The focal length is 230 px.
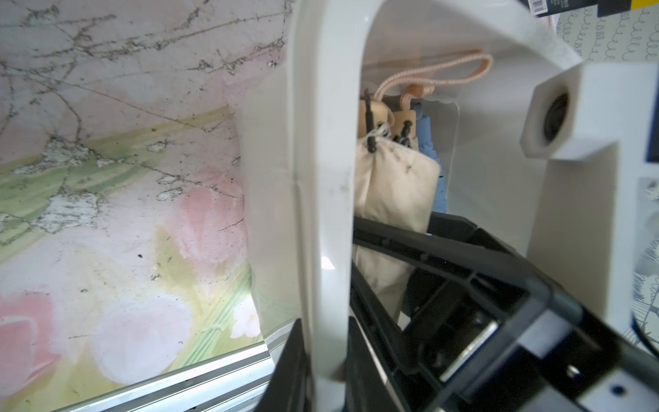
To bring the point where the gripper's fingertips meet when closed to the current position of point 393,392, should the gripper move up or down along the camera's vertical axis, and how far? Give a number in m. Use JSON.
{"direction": "down", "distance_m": 0.018}

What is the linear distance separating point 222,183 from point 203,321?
0.11m

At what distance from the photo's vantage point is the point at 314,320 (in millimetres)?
63

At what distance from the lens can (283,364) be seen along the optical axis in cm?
7.0

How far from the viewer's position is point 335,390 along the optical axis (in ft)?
0.24

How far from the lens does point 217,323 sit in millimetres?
203

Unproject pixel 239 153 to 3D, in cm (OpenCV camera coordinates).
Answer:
(-6.7, -3.4, 18.1)

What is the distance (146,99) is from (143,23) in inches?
1.54

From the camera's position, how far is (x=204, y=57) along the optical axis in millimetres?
154

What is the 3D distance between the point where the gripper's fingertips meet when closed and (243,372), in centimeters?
19.1

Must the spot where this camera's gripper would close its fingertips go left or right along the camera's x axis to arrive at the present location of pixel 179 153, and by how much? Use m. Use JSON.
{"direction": "left", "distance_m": 0.099}

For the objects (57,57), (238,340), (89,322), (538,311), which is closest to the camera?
(538,311)

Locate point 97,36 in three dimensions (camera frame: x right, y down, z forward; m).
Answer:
(-0.123, -0.083, 0.124)

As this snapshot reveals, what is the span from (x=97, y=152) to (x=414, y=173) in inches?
7.08

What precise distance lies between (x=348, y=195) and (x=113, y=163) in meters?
0.16

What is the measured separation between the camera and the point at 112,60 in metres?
0.13

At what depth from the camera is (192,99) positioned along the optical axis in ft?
0.51

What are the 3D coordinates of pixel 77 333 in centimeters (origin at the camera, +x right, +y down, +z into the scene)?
(-15.9, 8.0, 14.8)

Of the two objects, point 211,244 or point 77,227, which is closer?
point 77,227

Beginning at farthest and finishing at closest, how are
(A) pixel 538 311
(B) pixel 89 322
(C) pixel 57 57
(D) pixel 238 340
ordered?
1. (D) pixel 238 340
2. (B) pixel 89 322
3. (C) pixel 57 57
4. (A) pixel 538 311

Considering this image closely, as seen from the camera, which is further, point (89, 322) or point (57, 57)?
point (89, 322)

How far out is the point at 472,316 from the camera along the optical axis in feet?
0.25

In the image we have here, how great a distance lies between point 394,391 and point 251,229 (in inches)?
5.24

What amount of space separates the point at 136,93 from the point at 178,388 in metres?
0.22

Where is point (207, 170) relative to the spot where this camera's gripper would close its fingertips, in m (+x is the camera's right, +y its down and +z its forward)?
(-0.087, -0.071, 0.075)

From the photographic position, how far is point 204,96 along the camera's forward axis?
15.9cm
